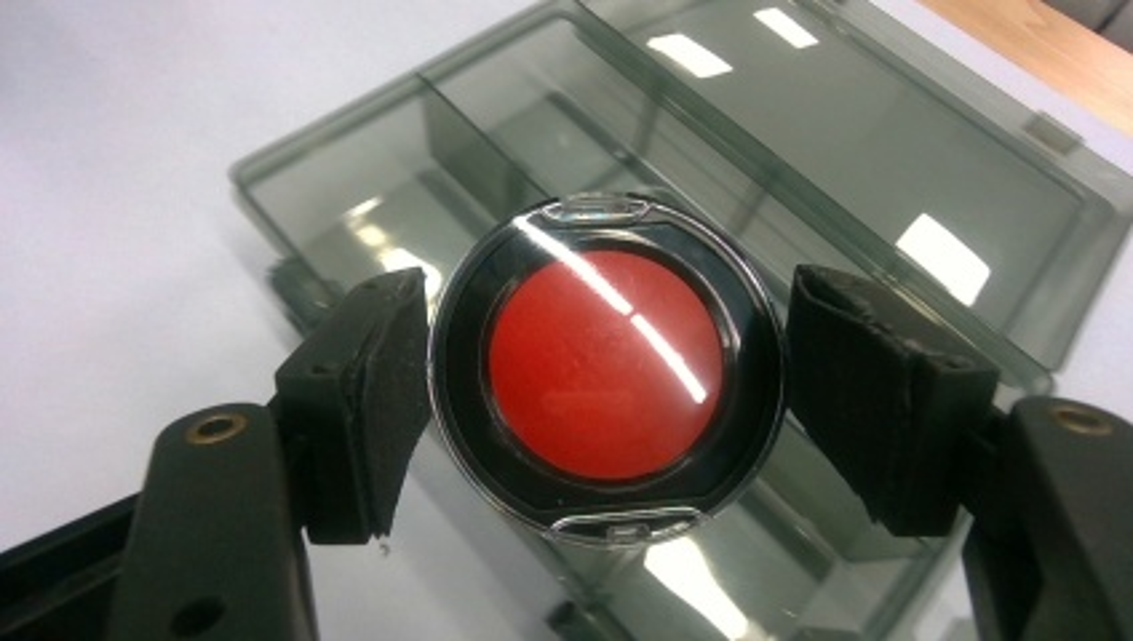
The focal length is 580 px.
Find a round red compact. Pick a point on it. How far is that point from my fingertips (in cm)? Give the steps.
Where the fingertips would meet: pixel (611, 354), depth ~ 11.2 cm
Round red compact: pixel (607, 367), depth ~ 8.7 cm
Ahead = object depth - fingertip depth = 8.7 - 11.2 = -2.5 cm
Right of the fingertips ~ -0.3 cm
Down from the fingertips ~ 0.0 cm
Total distance = sqrt(ahead**2 + right**2 + down**2) = sqrt((-2.5)**2 + (-0.3)**2 + 0.0**2) = 2.5 cm
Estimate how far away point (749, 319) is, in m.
0.09
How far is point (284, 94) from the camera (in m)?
0.23
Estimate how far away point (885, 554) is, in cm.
16.9
